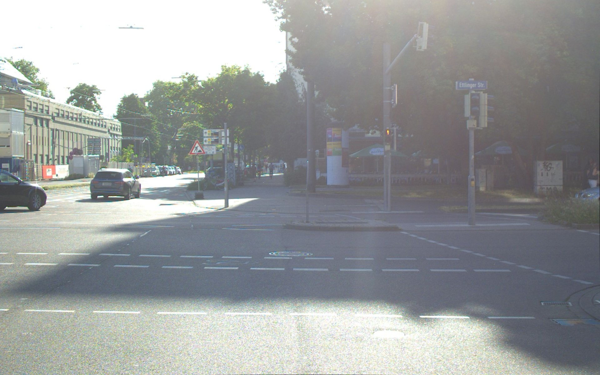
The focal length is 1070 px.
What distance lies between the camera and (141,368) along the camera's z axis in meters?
8.42

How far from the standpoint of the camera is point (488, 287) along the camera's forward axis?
47.4ft

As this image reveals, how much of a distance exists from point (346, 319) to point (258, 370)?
303cm

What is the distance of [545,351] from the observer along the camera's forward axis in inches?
377

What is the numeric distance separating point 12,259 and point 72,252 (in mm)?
1545

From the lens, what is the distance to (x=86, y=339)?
31.8 ft

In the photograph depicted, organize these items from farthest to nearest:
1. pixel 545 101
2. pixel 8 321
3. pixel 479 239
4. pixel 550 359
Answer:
1. pixel 545 101
2. pixel 479 239
3. pixel 8 321
4. pixel 550 359

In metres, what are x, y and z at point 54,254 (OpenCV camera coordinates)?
(-4.16, 1.20, 18.30)

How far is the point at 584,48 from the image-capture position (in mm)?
42194

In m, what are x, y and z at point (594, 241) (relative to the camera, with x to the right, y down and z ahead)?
(5.98, 1.15, 21.57)

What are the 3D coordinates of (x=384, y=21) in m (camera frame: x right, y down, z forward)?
(3.64, -6.79, 45.06)

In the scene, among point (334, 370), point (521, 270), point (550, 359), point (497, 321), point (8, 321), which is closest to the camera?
point (334, 370)

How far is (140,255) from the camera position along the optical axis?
18143 mm

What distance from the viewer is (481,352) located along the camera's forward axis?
943 cm

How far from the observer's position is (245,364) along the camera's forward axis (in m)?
8.48

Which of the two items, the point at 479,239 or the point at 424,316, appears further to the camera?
the point at 479,239

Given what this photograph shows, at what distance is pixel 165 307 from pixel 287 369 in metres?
3.98

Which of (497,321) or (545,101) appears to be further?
(545,101)

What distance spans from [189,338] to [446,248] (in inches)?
433

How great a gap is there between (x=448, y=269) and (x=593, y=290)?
10.1 feet

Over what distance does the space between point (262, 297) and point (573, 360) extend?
489cm

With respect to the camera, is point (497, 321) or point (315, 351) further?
point (497, 321)

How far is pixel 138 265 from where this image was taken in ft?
54.3
